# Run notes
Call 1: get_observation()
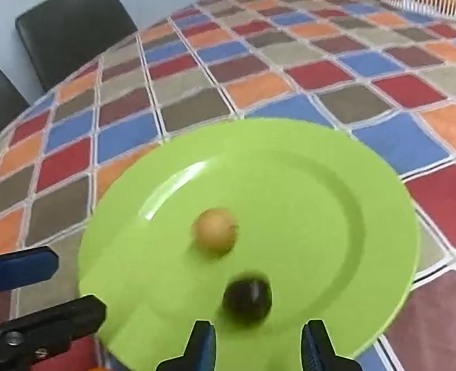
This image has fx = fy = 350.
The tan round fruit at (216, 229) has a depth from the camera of 20.9 centimetres.
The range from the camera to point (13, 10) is 82.9 centimetres.
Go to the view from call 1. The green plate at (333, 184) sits 24.0 centimetres from the camera.
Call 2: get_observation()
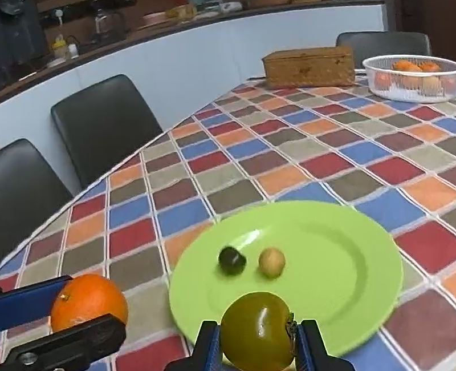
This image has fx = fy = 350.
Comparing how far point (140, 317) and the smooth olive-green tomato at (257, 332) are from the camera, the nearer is the smooth olive-green tomato at (257, 332).
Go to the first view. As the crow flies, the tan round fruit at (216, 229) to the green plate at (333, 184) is 9.0 centimetres.
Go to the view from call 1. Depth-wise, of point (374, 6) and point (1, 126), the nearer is point (374, 6).
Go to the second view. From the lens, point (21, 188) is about 85.6 centimetres away.
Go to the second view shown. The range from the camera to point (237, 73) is 208.6 centimetres.
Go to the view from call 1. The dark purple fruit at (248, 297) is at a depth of 16.9 centimetres.
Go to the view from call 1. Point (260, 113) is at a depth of 34.3 centimetres.
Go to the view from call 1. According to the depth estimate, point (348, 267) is 18.9 centimetres from the camera.
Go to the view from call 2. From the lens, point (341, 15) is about 171.9 centimetres away.
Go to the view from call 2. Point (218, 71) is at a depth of 189.9 centimetres.
